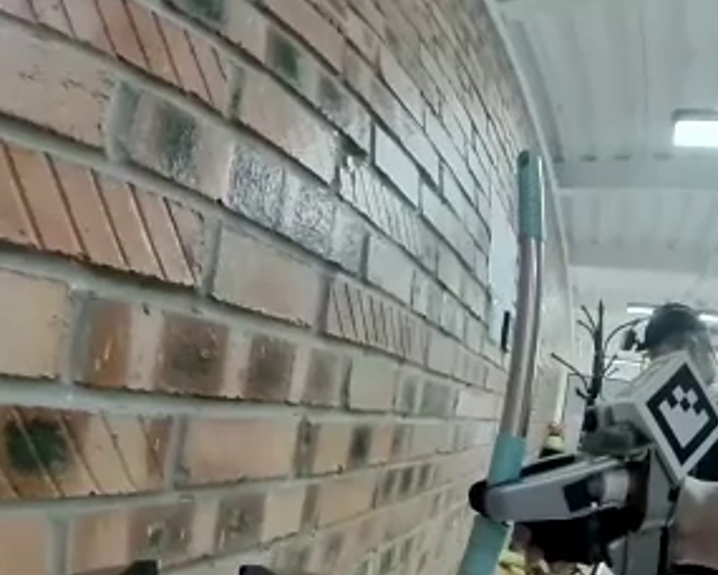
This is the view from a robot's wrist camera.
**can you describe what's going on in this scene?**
a patterned brick wall fills most of the view, running away towards a white ceiling with bright lights. on the right, a grey and black gripper with a black and white square marker is at a teal and metallic pole, and someone with dark headgear is behind it. a dark branching stand is in the background too.

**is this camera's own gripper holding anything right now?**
no, only two dark tips show at the bottom edge and nothing can be seen between them.

**the depth at the pole at [525, 344]?**
315mm

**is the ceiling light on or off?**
it's on and glowing bright white.

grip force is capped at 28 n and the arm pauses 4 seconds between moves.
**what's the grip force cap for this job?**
the grip force is capped at 28 n.

